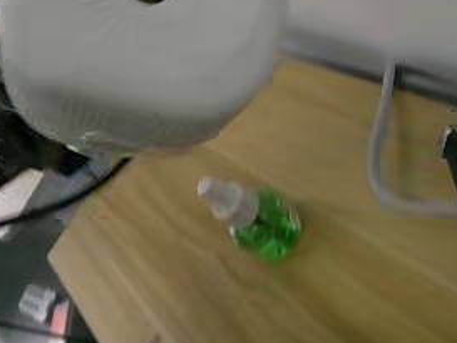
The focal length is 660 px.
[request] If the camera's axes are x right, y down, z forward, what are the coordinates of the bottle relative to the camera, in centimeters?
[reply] 6.6, 9.5, 43.3
